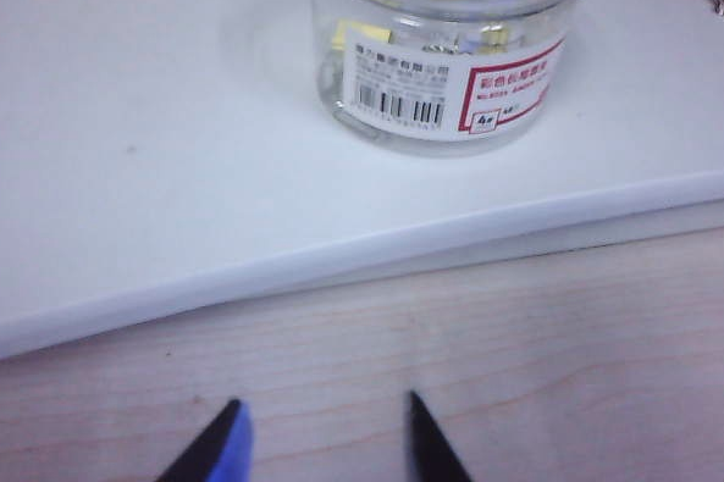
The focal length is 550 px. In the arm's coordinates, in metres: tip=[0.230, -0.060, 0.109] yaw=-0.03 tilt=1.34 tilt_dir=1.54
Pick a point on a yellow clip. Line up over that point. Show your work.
Yellow clip: at (372, 31)
Going straight down, the gripper lands: below the picture
Offset right in the picture: about 0.003 m
Offset up in the picture: about 0.125 m
Picture right, in the arm's axes = (cos(yaw), sin(yaw)) = (cos(-0.03), sin(-0.03)) = (1.000, -0.030)
Picture up, in the arm's axes = (-sin(yaw), cos(yaw)) = (0.030, 1.000)
Move = offset right * picture right + offset up * picture up = 0.003 * (1.000, -0.030) + 0.125 * (0.030, 1.000) = (0.007, 0.125) m
New position = tip + move = (0.230, -0.060) + (0.007, 0.125) = (0.237, 0.065) m
Distance to move = sqrt(0.007^2 + 0.125^2) = 0.125 m
Lined up before the move (within 0.02 m)? 0.125 >= 0.02, so no
